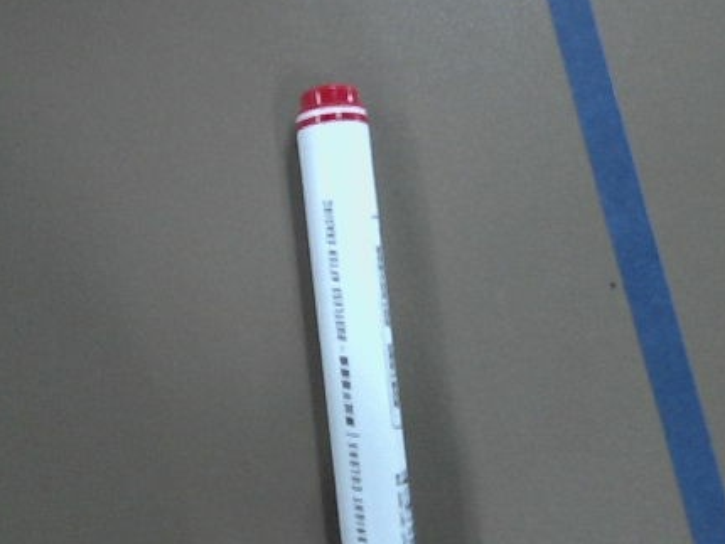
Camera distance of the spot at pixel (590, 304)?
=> Estimated at 0.171 m.
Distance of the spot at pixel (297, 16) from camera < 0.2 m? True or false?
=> true
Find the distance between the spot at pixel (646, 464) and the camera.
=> Looks like 0.169 m.
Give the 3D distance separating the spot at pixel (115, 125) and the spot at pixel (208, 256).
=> roughly 0.035 m
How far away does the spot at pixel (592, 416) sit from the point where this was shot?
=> I'd say 0.169 m.
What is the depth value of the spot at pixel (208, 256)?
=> 0.165 m, roughly.
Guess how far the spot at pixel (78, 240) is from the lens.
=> Approximately 0.163 m.
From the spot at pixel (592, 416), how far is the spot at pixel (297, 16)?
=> I get 0.107 m.
